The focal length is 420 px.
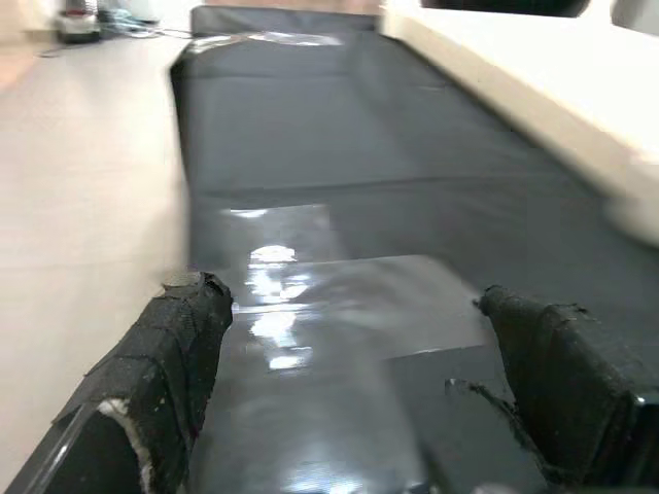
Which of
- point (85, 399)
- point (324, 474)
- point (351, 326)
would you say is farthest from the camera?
point (351, 326)

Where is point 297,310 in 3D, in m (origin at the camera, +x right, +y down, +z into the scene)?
(-0.015, 0.025, 0.169)

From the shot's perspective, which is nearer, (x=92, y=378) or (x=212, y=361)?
(x=92, y=378)

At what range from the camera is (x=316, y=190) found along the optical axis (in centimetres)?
24.9

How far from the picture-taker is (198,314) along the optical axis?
0.081m

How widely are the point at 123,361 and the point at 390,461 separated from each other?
3.16 inches

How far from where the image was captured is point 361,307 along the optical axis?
174 millimetres

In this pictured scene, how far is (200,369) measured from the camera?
0.082 m

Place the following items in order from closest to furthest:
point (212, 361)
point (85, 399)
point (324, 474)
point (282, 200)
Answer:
point (85, 399)
point (212, 361)
point (324, 474)
point (282, 200)

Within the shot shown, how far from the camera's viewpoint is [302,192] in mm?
245

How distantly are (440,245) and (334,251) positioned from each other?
0.196ft

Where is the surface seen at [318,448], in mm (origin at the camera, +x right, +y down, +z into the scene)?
(-4, 57, 120)

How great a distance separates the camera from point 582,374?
0.068m

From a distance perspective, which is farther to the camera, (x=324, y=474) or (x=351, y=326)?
(x=351, y=326)

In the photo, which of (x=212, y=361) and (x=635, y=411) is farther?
(x=212, y=361)

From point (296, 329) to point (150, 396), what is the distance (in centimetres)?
9.7

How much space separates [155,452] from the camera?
0.214ft

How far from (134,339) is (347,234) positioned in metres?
0.164

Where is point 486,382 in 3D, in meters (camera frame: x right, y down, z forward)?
(0.040, 0.035, 0.109)

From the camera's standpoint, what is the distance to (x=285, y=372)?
13.9 centimetres

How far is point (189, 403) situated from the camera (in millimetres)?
76
